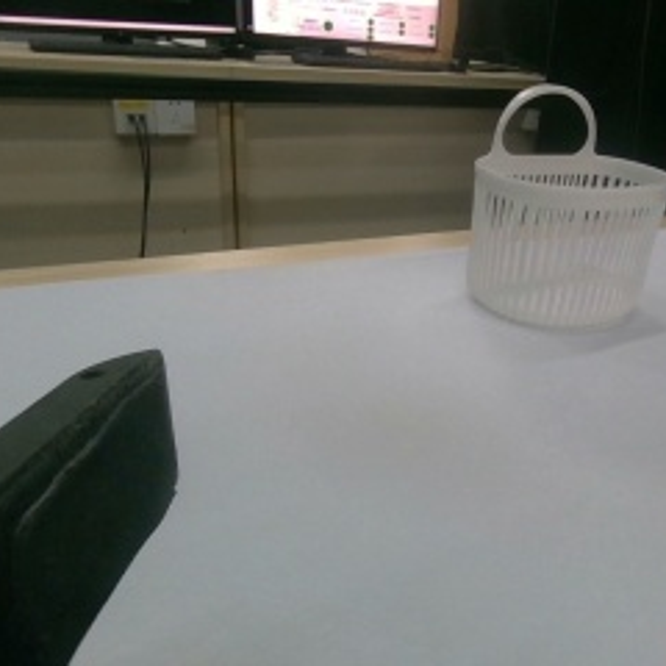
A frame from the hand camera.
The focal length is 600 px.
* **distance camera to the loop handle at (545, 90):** 40.3 centimeters
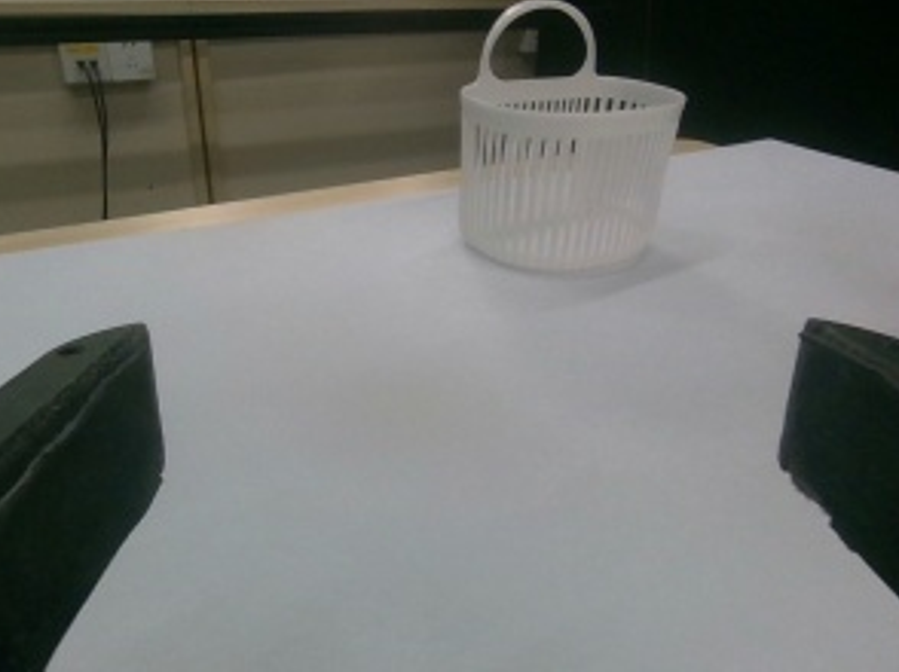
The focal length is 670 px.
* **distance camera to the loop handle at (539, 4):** 39.3 centimeters
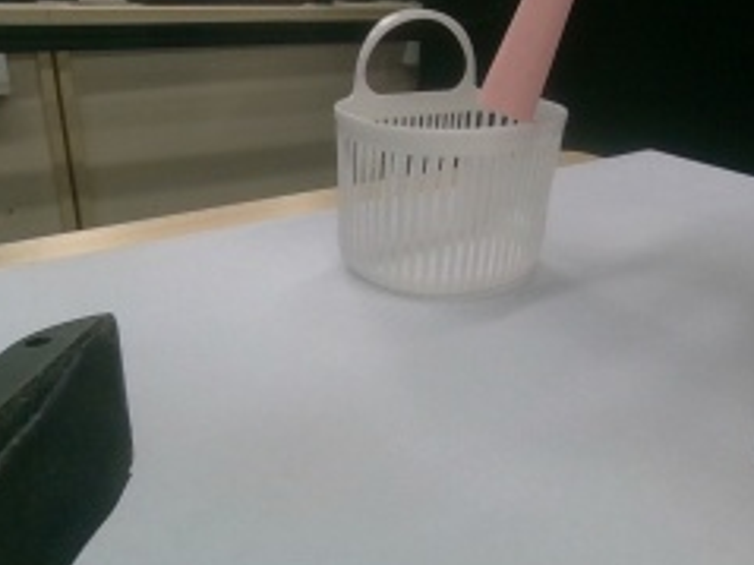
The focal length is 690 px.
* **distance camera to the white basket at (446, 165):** 33.6 centimeters
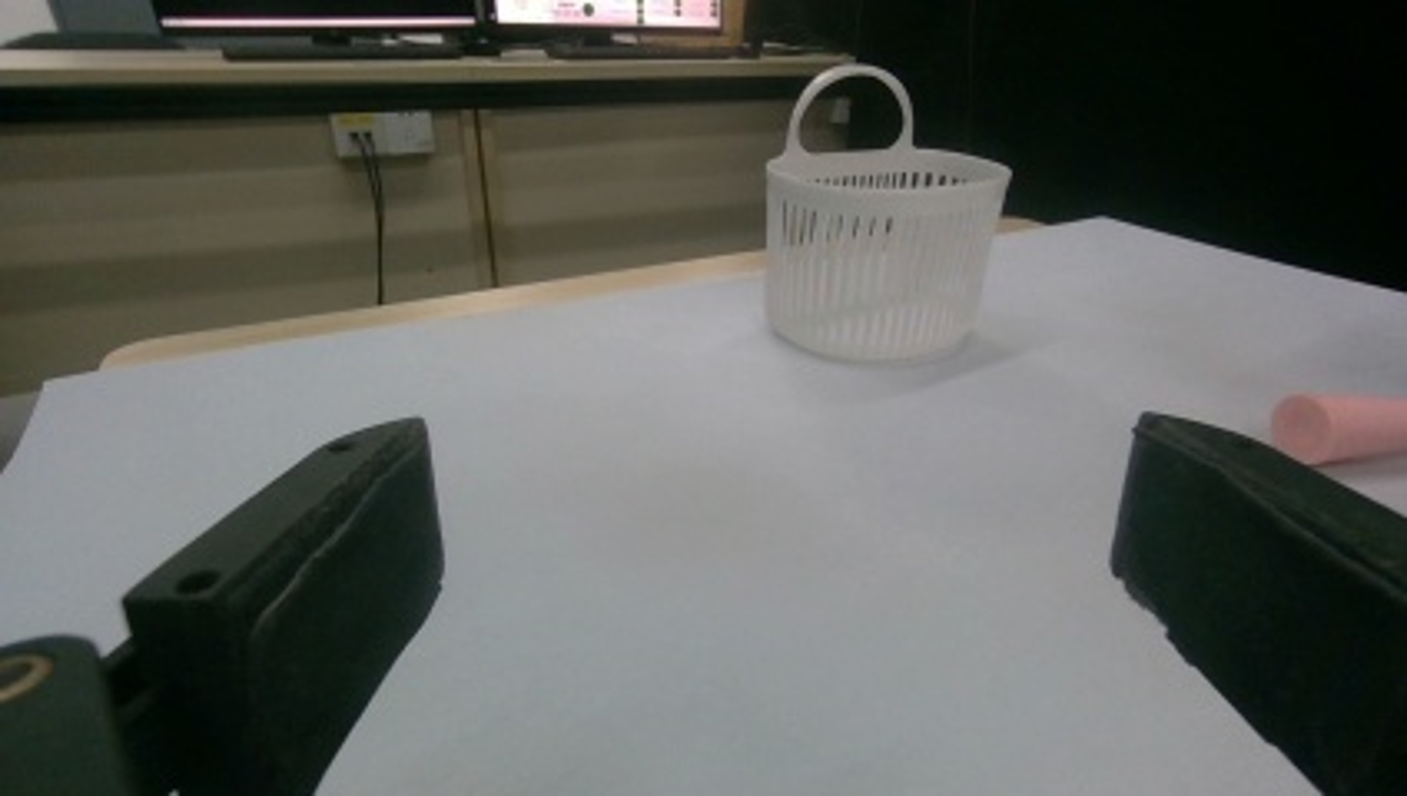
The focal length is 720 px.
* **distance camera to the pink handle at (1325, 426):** 28.9 centimeters
